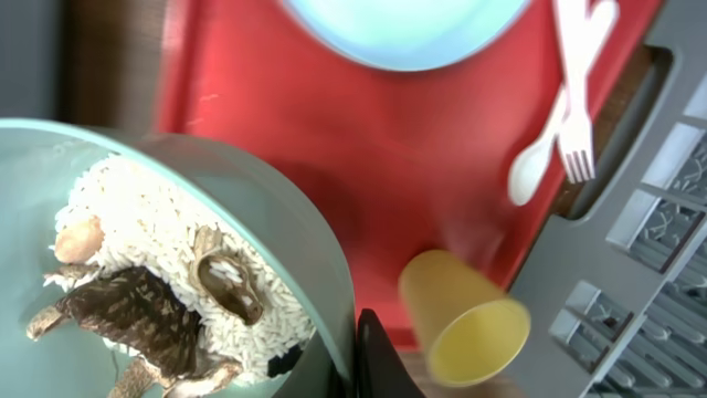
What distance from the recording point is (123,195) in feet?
0.347

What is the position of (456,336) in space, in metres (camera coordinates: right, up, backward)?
(0.077, -0.104, -0.271)

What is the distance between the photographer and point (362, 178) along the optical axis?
0.264 m

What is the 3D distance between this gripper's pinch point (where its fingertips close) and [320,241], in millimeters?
24

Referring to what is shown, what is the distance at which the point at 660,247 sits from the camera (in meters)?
0.257

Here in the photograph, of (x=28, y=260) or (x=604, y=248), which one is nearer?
(x=28, y=260)

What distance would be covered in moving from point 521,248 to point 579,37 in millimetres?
174

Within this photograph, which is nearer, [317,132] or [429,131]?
[317,132]

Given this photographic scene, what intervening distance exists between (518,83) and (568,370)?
0.785 feet

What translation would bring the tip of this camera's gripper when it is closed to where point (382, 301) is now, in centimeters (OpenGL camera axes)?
(2.5, -5.5, -22.0)

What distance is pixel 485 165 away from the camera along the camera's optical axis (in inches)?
11.29

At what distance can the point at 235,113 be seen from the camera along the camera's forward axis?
0.223 m

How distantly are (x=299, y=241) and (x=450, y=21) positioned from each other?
209mm

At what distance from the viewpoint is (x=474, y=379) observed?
0.837 ft

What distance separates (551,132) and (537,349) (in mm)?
196

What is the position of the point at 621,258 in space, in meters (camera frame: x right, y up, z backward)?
(0.206, -0.045, -0.274)

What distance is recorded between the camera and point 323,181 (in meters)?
0.256

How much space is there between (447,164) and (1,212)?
249 mm

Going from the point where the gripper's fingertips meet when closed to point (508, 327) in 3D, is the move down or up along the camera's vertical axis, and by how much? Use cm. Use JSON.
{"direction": "down", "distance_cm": 5.9}

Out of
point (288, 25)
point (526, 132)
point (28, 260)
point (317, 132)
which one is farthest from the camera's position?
point (526, 132)

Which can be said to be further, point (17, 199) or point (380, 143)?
point (380, 143)

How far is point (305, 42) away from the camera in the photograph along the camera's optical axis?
8.57 inches

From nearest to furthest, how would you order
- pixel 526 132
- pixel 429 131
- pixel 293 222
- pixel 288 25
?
pixel 293 222
pixel 288 25
pixel 429 131
pixel 526 132

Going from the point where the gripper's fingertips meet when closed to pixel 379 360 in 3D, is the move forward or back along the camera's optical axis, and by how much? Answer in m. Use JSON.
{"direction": "back", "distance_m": 0.030}

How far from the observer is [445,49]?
0.229 metres

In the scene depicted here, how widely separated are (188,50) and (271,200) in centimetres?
15.6

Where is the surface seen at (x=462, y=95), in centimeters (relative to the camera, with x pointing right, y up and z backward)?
(7.7, 7.5, -25.8)
